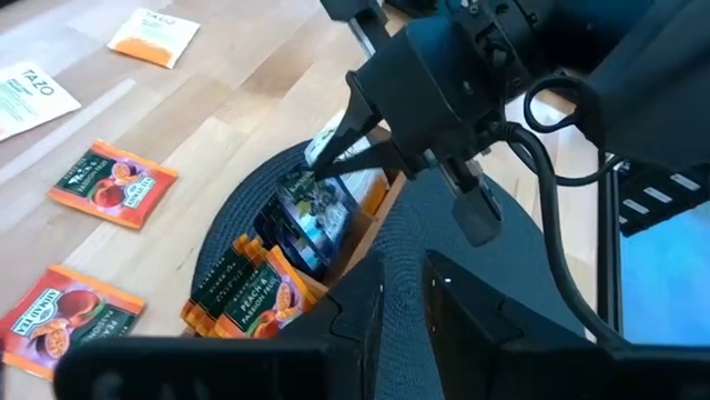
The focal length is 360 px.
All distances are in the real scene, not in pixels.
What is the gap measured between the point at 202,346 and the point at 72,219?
0.339 meters

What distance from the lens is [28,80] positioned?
338 mm

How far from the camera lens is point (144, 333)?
0.267 meters

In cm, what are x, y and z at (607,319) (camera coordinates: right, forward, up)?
(27.0, 38.5, -12.5)

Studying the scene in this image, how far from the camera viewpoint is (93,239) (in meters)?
0.289

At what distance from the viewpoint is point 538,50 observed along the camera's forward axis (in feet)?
0.561

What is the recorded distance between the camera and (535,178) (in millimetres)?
474

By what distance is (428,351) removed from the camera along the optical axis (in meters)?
0.320

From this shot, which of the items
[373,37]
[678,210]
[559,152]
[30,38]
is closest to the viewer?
[373,37]

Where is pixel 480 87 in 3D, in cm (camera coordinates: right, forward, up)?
(5.6, 16.3, 5.3)

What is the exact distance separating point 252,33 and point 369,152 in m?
0.327

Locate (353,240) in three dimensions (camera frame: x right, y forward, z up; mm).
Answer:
(-4, 312, -32)

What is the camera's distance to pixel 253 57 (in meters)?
0.440

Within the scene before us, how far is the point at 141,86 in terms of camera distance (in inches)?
14.73

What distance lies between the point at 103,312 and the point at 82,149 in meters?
0.156

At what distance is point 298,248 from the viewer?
0.275 metres

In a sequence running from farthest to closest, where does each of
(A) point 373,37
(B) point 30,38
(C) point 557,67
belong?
(B) point 30,38 → (A) point 373,37 → (C) point 557,67

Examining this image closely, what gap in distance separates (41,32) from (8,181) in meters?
0.184

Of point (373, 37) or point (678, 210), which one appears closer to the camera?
point (373, 37)

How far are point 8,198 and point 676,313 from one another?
2013 millimetres

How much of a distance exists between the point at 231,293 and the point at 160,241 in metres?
0.112

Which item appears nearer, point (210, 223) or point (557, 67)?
point (557, 67)

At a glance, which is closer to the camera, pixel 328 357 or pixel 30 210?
pixel 328 357
